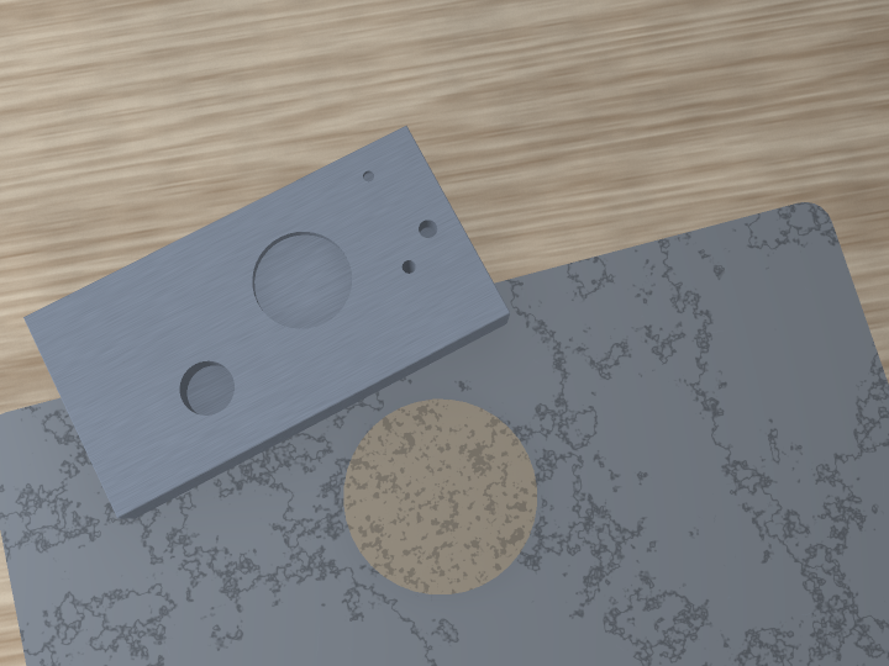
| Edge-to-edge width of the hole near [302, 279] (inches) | 2.0 |
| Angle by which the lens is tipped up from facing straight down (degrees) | 10 |
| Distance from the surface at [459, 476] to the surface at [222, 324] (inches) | 5.7 |
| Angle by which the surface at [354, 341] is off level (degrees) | 0 |
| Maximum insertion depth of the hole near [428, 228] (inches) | 0.6 |
